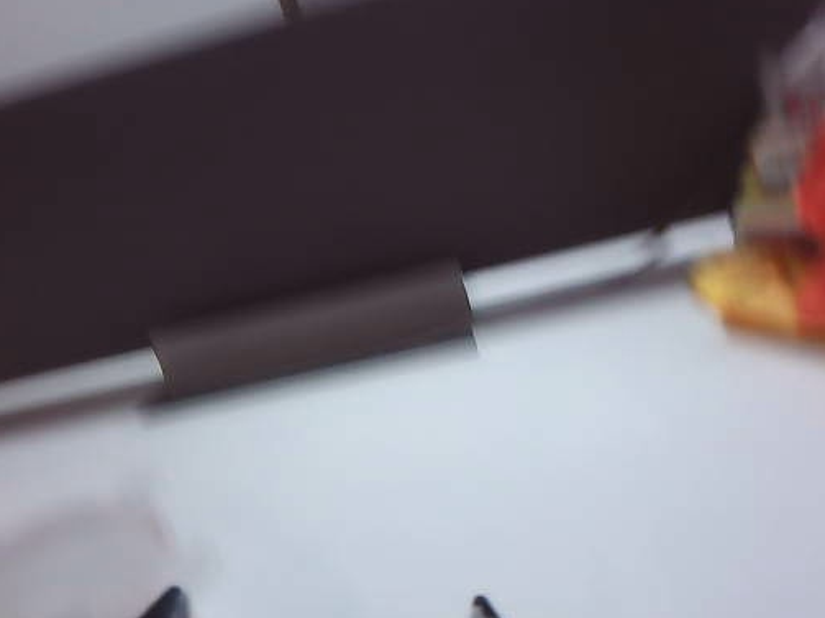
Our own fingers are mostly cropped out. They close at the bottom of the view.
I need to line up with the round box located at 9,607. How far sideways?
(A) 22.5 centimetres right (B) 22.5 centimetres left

B

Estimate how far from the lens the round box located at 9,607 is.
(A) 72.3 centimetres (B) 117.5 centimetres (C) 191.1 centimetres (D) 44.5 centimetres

D

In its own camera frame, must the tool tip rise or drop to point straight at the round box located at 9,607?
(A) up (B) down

B

